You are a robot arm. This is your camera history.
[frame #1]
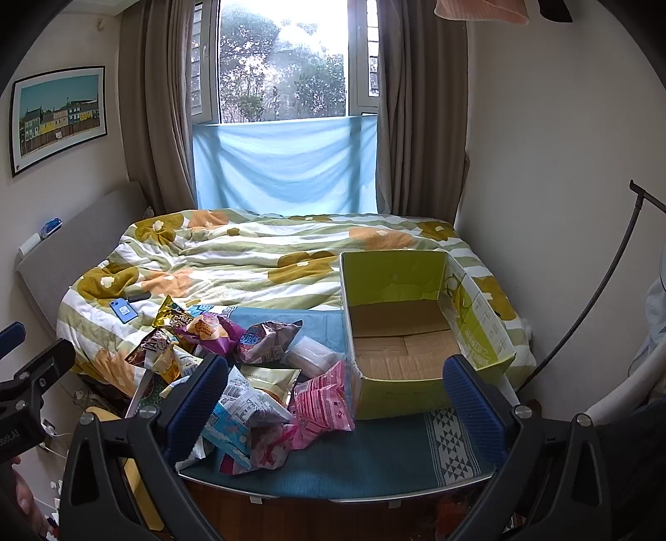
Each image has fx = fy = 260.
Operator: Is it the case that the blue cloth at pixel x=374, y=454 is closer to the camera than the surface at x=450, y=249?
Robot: Yes
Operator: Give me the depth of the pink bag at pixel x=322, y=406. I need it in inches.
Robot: Approx. 12.3 inches
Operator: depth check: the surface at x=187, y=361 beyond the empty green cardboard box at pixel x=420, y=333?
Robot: No
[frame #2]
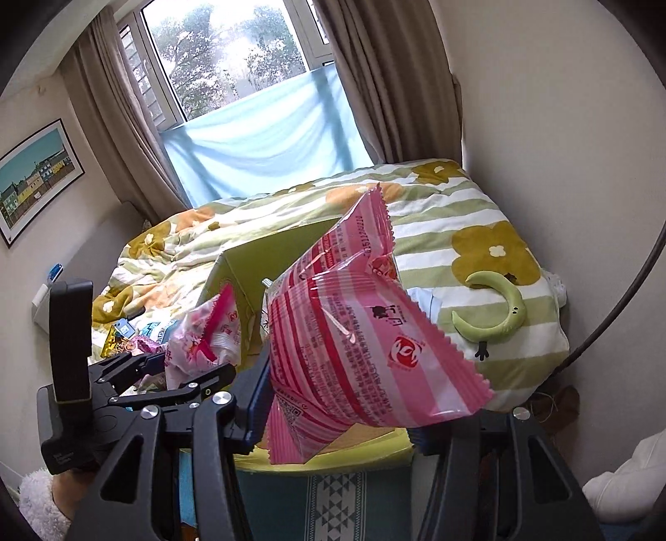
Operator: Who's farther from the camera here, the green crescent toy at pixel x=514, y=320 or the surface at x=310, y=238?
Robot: The green crescent toy at pixel x=514, y=320
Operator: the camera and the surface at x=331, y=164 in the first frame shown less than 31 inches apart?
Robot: No
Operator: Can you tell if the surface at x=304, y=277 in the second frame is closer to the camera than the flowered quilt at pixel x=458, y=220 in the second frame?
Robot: Yes
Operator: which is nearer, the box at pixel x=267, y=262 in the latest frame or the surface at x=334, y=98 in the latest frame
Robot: The box at pixel x=267, y=262 in the latest frame
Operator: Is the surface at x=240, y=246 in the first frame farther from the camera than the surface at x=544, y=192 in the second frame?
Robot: Yes
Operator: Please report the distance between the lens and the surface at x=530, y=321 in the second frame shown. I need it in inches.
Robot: Approx. 17.3 inches
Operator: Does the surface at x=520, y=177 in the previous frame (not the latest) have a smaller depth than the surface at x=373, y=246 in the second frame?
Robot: No
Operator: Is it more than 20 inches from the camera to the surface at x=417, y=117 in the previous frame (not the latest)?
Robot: Yes
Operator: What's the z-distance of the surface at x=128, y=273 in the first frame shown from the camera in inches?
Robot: Approx. 34.0 inches
